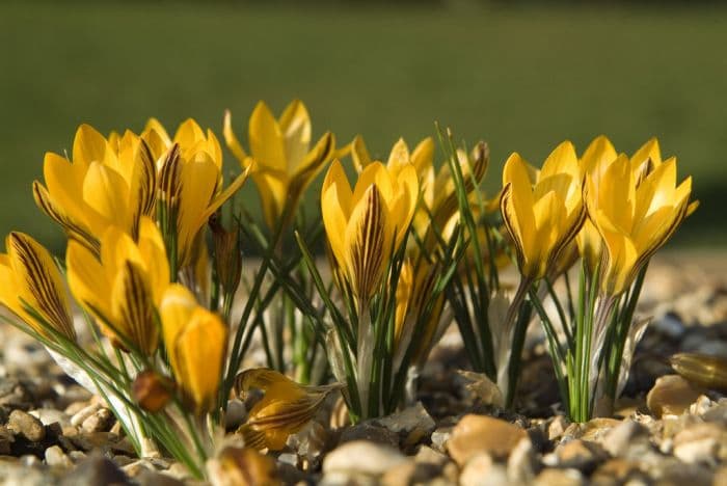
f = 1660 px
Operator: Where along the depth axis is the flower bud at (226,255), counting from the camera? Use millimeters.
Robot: 497 mm
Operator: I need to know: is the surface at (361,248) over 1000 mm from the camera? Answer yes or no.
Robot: no
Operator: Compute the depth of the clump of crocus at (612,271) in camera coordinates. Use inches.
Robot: 18.9 in
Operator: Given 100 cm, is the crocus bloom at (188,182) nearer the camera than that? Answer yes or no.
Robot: yes
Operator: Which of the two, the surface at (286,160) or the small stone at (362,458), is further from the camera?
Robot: the surface at (286,160)
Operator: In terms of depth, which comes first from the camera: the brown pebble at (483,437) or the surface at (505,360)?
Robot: the brown pebble at (483,437)
